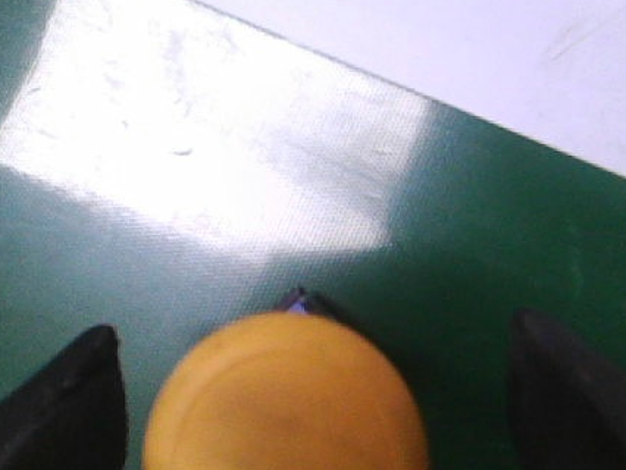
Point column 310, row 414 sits 10.9 cm from the camera.
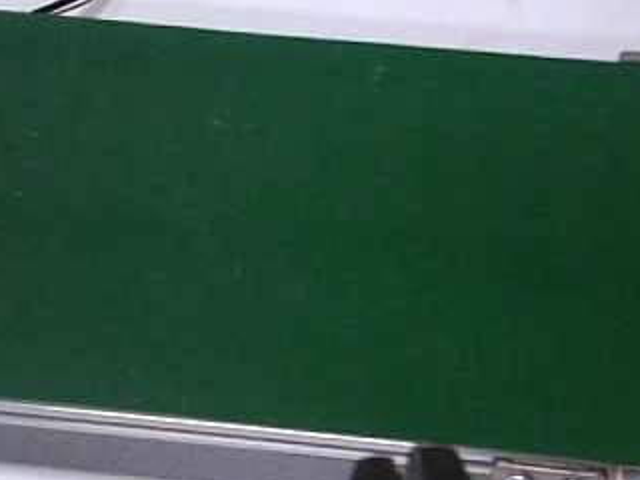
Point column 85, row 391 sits 30.7 cm from the camera.
